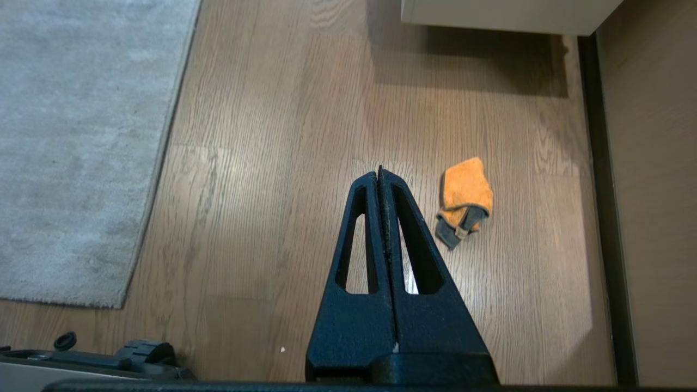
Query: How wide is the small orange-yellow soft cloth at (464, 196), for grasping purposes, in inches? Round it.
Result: The small orange-yellow soft cloth at (464, 196): about 4in.
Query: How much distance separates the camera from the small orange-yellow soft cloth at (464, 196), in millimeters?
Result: Estimated at 660mm.
